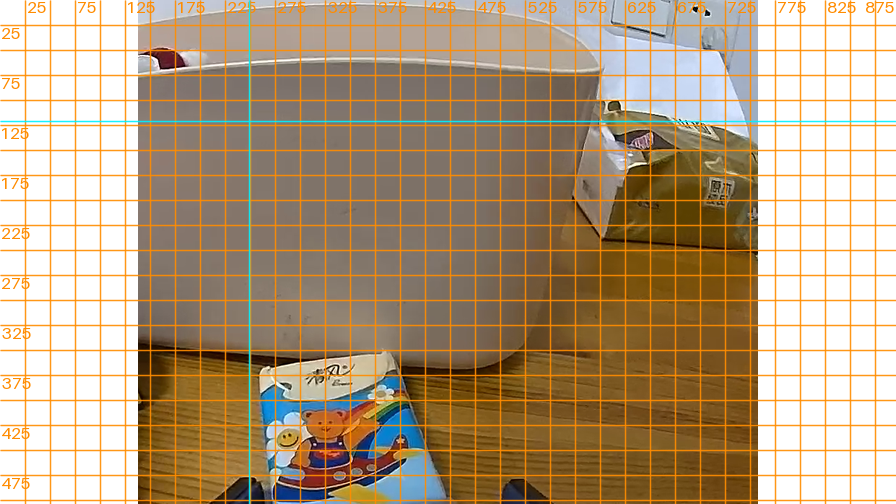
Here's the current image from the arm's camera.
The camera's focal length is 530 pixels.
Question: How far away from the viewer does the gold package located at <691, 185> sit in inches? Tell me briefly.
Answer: Close to 11.8 in.

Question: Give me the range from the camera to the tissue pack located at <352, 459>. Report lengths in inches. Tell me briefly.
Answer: Around 5.6 in.

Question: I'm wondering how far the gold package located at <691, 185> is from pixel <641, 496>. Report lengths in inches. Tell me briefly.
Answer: Close to 7.9 in.

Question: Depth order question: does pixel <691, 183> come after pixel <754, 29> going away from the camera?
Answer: nope

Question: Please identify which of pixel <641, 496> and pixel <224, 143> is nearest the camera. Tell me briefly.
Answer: Pixel <224, 143>, I think.

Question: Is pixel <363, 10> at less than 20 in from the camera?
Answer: yep

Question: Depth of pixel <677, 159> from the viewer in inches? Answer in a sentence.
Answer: It's about 11.6 in away.

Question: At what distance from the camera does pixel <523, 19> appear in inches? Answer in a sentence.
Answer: It's roughly 11.5 in from the lens.

